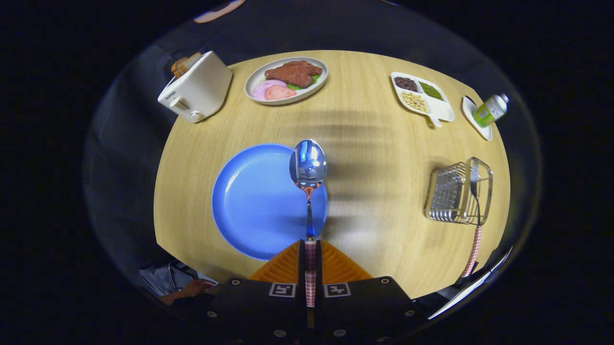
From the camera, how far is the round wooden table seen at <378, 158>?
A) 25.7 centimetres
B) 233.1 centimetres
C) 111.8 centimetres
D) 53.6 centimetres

A

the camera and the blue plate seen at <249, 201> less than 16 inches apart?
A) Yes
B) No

A

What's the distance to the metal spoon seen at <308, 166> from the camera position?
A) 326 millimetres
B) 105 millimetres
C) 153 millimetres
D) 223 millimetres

C

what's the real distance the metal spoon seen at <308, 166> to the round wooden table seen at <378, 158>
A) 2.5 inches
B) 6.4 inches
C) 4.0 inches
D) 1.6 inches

B

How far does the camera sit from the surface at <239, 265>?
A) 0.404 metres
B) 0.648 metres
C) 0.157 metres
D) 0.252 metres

D

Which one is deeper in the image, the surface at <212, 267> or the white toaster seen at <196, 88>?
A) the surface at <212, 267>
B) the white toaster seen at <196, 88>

A

